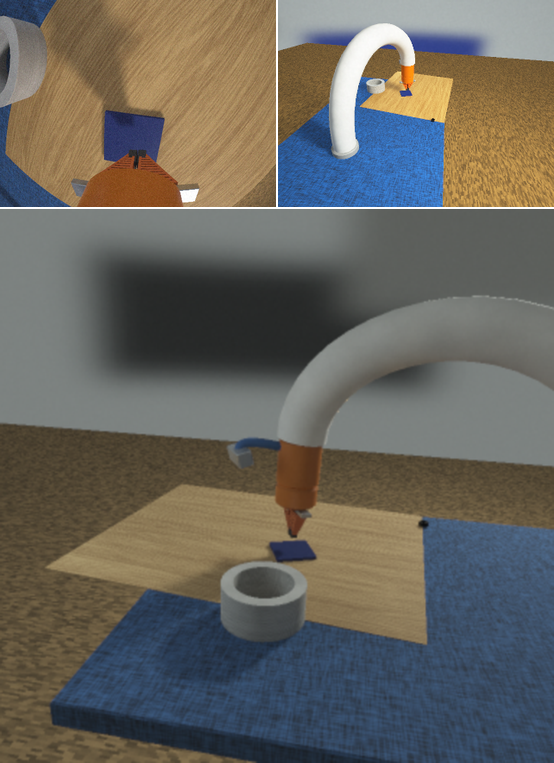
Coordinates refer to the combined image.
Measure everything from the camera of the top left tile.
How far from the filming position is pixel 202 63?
0.456 feet

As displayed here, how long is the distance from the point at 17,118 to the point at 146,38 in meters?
0.218

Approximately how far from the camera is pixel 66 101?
0.160 metres

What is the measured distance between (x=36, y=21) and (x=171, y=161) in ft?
0.833

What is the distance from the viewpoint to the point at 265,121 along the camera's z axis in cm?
14.9

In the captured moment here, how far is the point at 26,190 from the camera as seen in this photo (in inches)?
8.78

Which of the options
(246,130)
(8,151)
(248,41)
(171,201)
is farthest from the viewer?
(8,151)

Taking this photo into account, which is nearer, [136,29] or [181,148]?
[136,29]

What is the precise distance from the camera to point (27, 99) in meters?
0.163

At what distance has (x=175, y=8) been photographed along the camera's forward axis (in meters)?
0.126

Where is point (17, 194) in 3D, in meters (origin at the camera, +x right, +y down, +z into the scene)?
(-0.320, 0.233, 0.237)

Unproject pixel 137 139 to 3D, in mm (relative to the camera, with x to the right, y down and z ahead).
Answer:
(-1, 40, 159)

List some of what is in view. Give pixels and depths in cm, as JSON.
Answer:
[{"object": "tile", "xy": [131, 135], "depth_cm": 15.8}]

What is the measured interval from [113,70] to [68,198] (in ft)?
0.784

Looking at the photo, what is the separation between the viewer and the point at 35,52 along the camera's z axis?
12.5cm

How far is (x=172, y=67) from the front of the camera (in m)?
0.142

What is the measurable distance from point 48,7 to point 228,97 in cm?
24.6

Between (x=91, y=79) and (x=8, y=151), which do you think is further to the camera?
(x=8, y=151)
